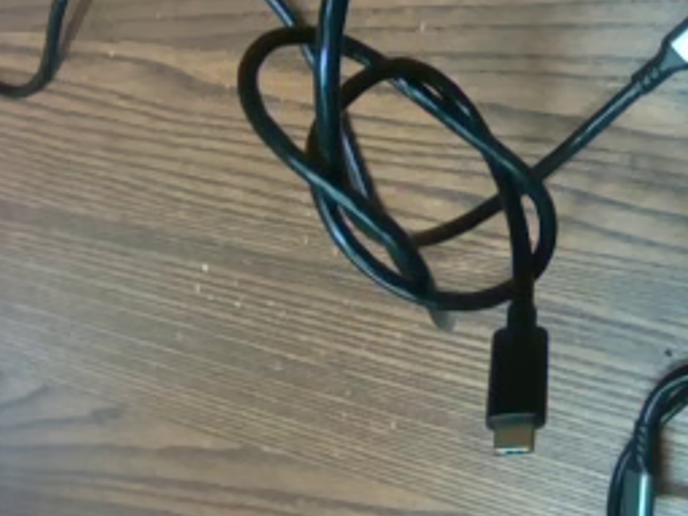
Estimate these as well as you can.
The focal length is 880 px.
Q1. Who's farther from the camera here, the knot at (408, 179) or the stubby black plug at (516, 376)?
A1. the knot

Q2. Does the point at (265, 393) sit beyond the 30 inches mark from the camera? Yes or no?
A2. no

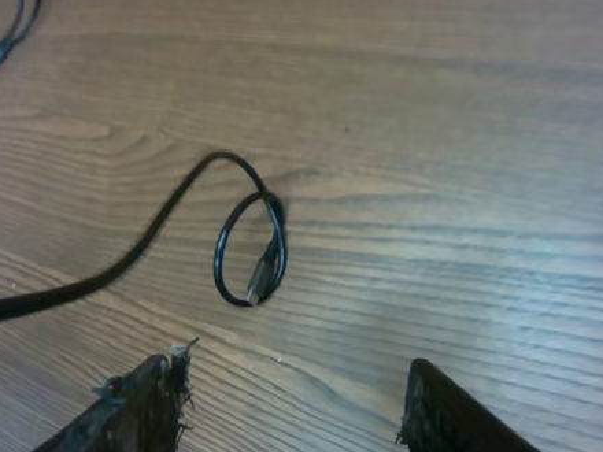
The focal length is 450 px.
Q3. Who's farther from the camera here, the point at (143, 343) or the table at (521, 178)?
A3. the point at (143, 343)

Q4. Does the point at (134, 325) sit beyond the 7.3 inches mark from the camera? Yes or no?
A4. yes

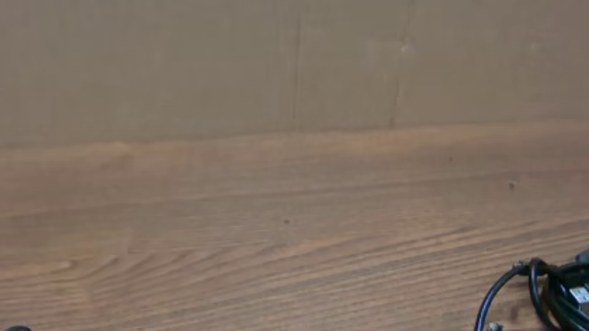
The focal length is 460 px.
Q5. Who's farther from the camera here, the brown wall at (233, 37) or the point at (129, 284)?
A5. the brown wall at (233, 37)

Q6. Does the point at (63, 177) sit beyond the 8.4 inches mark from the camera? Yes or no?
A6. yes

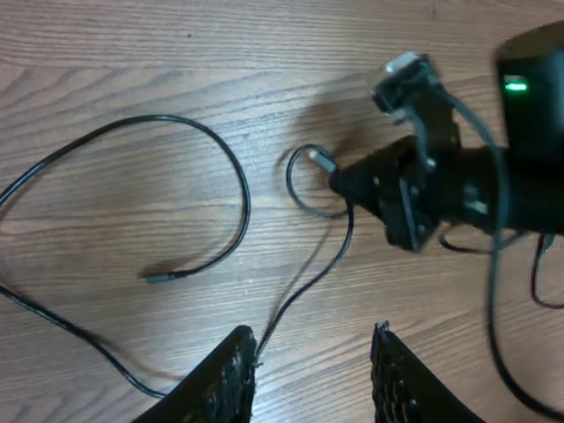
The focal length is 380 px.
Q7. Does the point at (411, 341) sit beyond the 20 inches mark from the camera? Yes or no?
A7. no

